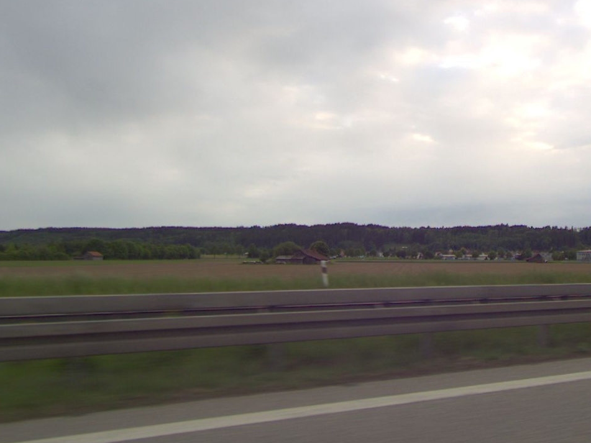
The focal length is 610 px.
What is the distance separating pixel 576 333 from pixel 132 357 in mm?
6294

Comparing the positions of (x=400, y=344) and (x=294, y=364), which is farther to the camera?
(x=400, y=344)

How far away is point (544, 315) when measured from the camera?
795 centimetres

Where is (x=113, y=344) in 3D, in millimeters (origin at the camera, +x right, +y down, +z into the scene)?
(-1655, 1113, 6124)

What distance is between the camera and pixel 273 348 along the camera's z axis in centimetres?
692

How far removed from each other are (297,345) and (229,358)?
86 cm

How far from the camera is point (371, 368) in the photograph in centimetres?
671

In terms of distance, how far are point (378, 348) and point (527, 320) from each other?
2.08 m

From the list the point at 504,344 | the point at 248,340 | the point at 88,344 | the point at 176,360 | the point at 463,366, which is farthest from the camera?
the point at 504,344

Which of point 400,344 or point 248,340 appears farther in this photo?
point 400,344

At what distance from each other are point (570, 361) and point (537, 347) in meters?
0.76

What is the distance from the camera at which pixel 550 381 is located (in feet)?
20.2

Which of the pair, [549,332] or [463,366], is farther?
[549,332]

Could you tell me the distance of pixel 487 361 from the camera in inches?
281

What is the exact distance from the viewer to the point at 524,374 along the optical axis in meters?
6.52

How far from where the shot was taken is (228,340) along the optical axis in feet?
21.2

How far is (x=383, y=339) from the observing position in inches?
326

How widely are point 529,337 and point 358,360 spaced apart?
9.50 feet

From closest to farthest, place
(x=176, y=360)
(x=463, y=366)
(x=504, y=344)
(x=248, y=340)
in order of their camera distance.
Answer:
(x=248, y=340)
(x=463, y=366)
(x=176, y=360)
(x=504, y=344)

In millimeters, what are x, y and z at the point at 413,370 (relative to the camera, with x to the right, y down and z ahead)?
(1338, 1632, 6818)

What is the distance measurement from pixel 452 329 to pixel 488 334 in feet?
4.44

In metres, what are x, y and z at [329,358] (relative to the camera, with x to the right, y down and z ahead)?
(0.43, 1.63, 7.58)

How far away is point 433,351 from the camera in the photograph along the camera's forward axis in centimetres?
779
